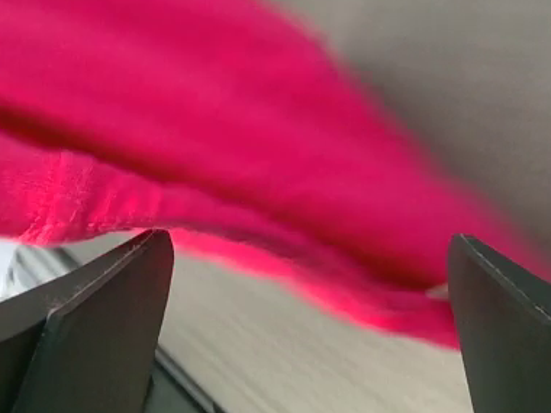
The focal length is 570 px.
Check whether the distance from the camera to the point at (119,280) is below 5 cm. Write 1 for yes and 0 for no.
0

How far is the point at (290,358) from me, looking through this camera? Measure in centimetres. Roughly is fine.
Estimated at 46 cm.

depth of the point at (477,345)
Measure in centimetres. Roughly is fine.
About 12 cm.

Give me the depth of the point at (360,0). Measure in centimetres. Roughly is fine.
About 46 cm from the camera.

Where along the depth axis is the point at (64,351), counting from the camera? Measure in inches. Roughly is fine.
Estimated at 3 in.

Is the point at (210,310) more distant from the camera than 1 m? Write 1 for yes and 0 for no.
0

